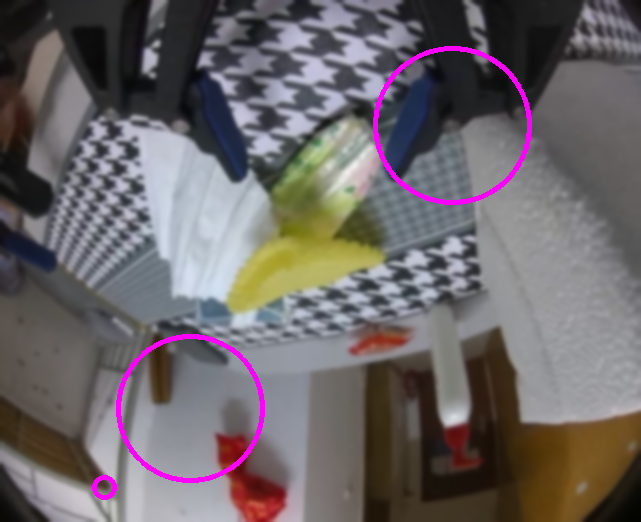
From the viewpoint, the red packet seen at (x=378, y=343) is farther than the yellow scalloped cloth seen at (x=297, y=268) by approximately 19.3 cm.
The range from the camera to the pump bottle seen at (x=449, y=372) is 22.9 cm.
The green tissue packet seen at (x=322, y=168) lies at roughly 12.7 cm from the camera.
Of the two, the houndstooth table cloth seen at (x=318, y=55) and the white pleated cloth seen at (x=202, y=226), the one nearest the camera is the houndstooth table cloth.
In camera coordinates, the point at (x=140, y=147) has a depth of 13.4 cm.
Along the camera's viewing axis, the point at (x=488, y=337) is 243.7 cm out.
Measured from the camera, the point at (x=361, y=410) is 173.5 cm away.
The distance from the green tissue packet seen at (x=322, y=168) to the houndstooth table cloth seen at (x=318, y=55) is 6.2 cm.
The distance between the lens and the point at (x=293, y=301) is 28.0 cm.
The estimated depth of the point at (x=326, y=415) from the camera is 130.2 cm.
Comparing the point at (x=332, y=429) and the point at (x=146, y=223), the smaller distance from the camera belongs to the point at (x=146, y=223).
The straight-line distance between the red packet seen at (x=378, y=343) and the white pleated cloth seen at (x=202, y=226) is 25.8 cm.
